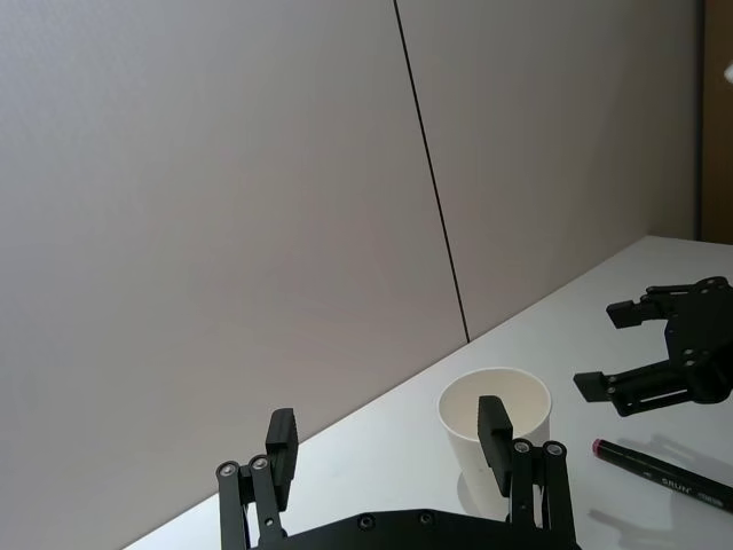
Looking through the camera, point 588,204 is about 707 mm away.
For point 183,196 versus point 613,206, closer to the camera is point 183,196.
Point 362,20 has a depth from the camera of 476 mm.
